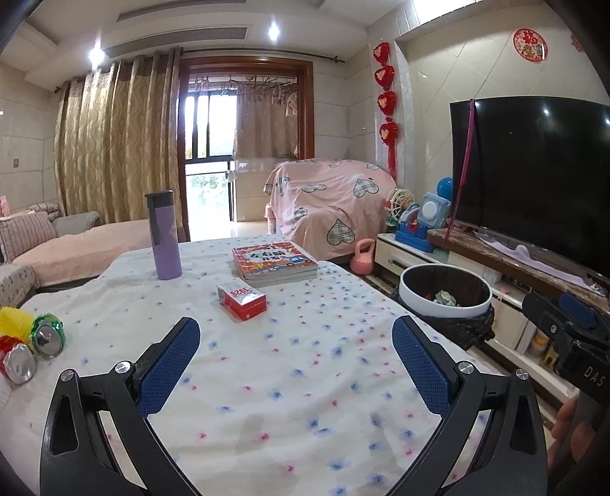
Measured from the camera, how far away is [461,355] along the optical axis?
0.239 metres

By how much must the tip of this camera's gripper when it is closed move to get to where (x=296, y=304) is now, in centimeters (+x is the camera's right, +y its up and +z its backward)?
(0.7, -5.8, -27.3)

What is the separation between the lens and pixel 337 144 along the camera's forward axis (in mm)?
2433

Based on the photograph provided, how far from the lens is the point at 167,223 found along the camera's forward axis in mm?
451

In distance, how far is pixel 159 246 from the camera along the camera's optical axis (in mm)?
450

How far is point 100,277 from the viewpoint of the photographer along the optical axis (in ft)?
1.480

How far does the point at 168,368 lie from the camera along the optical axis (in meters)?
0.076

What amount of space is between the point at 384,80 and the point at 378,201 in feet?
3.480

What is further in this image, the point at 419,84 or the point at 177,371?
the point at 419,84

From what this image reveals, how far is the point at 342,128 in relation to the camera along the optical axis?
2.387m

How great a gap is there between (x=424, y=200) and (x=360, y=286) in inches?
46.89

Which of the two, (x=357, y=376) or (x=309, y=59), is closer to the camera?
(x=357, y=376)

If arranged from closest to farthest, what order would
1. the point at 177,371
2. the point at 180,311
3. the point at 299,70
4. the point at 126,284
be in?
the point at 177,371 → the point at 180,311 → the point at 126,284 → the point at 299,70

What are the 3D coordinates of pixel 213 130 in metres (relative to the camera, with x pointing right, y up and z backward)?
(-1.296, 1.957, -3.322)

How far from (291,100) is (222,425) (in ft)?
10.801

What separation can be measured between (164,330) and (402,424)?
34.0 cm

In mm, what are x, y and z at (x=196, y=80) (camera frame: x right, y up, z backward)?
(-1227, 2175, -2240)

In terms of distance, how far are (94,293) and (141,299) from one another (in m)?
0.141

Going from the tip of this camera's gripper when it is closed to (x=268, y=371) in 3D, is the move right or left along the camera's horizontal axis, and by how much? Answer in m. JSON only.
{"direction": "left", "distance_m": 0.028}

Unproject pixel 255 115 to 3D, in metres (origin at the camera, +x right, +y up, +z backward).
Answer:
(-0.584, 2.125, -3.216)

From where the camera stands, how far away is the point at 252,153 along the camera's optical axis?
344.1 cm

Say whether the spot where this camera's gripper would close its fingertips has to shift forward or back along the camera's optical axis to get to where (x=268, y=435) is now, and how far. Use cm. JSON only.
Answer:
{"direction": "forward", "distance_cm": 3.6}

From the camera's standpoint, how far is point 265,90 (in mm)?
2737

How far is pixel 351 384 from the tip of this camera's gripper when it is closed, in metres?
0.161

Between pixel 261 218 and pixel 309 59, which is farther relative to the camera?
pixel 261 218

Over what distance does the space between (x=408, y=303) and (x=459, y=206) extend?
1066 millimetres

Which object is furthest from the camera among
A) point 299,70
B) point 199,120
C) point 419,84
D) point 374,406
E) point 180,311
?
point 199,120
